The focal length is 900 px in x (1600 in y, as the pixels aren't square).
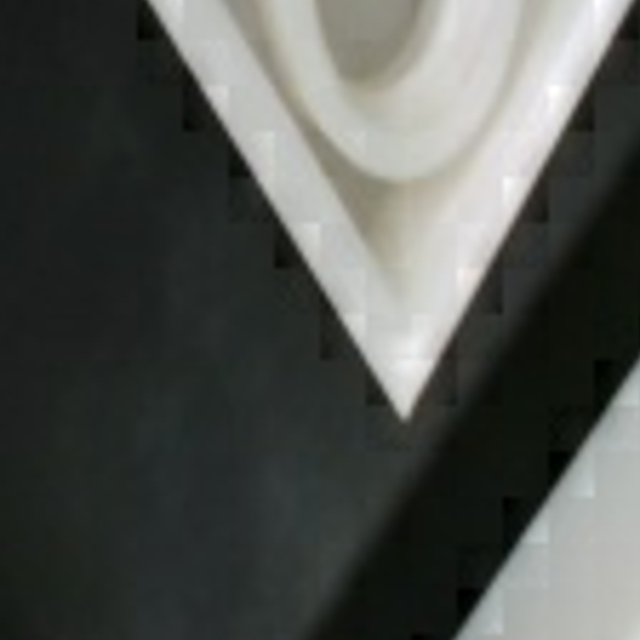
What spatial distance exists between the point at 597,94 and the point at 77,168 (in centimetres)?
8.9

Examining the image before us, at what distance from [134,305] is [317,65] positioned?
4.4cm

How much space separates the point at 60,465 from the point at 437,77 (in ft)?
0.23

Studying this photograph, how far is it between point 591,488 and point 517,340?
1.9cm

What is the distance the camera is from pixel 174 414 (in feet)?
0.50

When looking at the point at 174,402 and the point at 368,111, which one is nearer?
the point at 368,111

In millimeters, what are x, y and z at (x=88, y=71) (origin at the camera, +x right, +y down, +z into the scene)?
(-37, -22, 140)

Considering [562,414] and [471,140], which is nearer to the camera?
[471,140]

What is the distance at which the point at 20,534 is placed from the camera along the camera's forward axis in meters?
0.15

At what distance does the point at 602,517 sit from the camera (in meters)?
0.16

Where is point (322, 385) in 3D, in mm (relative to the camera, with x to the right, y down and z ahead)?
(0, 6, 156)

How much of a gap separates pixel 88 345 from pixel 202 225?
0.02 m

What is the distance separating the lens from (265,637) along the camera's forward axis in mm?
160

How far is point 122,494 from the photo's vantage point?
15.1 centimetres

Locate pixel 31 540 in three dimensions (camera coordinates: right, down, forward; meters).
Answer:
(-0.048, 0.021, 0.149)

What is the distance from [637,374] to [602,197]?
20mm

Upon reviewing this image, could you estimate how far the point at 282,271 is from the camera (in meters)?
0.15

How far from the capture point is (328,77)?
120 mm

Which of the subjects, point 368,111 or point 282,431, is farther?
point 282,431

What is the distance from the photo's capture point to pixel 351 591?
162 mm

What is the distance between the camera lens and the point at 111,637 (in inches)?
6.07
